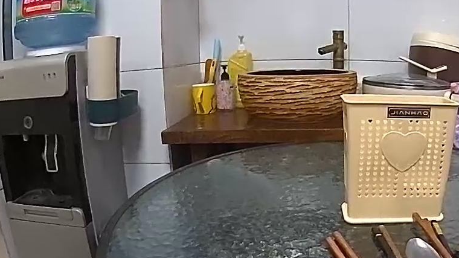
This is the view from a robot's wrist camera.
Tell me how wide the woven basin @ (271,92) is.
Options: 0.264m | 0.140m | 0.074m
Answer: 0.140m
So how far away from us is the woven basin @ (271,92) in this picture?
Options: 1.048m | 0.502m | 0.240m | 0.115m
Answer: 1.048m
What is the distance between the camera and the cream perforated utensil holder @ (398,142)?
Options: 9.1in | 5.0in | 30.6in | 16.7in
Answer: 16.7in
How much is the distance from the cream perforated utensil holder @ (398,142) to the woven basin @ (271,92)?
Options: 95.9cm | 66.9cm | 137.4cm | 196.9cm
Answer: 66.9cm
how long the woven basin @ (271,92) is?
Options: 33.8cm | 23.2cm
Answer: 33.8cm
